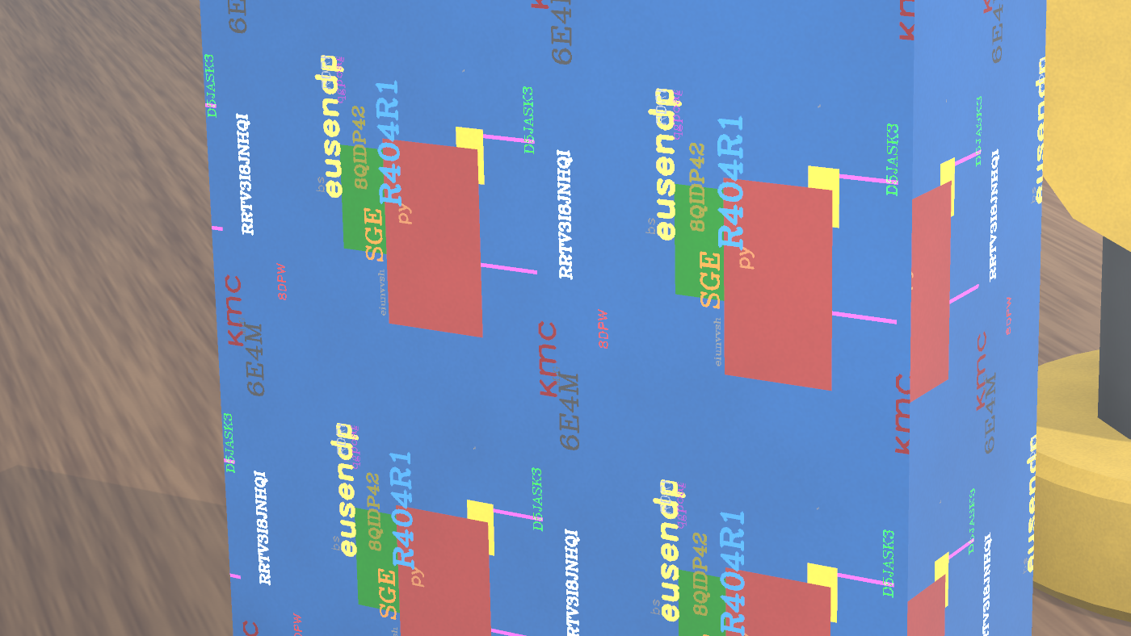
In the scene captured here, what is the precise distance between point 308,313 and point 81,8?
3.256ft

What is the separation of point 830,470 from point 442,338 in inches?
3.46

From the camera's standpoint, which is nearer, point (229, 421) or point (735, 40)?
point (735, 40)

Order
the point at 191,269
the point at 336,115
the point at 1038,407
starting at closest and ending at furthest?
the point at 336,115 < the point at 1038,407 < the point at 191,269

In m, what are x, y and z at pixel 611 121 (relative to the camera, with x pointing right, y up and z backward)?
(0.009, 0.037, -0.572)

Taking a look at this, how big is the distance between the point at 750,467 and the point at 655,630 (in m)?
0.04

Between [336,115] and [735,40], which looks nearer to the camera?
[735,40]

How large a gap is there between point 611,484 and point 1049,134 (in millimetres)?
168

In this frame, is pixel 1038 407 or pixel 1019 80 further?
pixel 1038 407

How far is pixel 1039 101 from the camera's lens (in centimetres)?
58.8

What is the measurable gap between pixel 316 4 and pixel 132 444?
0.953ft

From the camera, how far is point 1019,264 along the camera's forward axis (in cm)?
59.0

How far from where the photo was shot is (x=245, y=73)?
0.61 metres

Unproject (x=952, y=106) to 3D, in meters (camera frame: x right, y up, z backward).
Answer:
(0.071, 0.039, -0.552)

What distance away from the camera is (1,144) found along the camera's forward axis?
125.9 centimetres

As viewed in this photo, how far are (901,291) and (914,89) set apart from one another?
3.7 cm

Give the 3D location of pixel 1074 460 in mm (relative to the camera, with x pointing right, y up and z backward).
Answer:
(122, -34, -724)

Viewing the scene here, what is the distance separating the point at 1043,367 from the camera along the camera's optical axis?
0.80m

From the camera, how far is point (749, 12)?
551mm

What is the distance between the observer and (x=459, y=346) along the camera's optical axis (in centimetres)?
60.4

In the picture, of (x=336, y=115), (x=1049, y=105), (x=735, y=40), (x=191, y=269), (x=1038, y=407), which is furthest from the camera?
(x=191, y=269)

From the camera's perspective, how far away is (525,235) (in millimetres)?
589

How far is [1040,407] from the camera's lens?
0.77 meters
